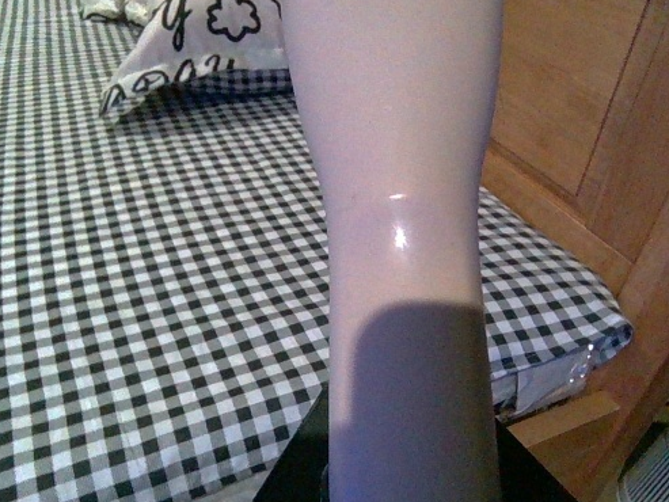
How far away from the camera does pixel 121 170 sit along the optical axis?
632 mm

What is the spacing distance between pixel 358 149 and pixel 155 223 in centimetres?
50.1

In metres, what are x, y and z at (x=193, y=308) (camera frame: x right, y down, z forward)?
(-0.117, 0.048, 0.449)

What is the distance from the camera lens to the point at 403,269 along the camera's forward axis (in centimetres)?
7.3

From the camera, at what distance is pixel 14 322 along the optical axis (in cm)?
43.3

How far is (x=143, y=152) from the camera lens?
2.204ft

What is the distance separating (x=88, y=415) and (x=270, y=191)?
1.024ft

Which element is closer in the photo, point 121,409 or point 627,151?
point 121,409

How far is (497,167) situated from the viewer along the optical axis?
63.0cm

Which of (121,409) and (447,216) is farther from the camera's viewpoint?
(121,409)

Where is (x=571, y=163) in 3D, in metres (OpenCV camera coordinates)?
(0.233, -0.086, 0.527)

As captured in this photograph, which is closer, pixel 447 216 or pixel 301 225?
pixel 447 216

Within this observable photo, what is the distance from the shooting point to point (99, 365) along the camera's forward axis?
400 mm

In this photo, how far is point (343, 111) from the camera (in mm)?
83

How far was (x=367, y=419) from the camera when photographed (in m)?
0.07

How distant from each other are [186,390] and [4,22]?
3.475ft

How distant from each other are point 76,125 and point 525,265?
1.949 feet
